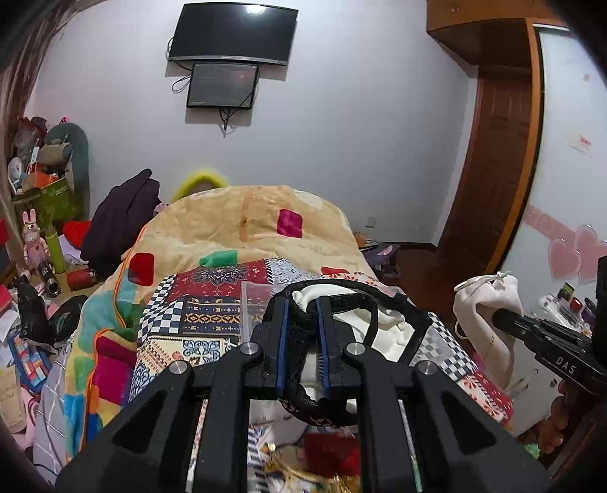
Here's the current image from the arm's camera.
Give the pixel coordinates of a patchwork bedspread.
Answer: (197, 322)
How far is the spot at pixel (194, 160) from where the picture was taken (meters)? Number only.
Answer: 1.273
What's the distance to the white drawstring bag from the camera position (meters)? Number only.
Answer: 0.145
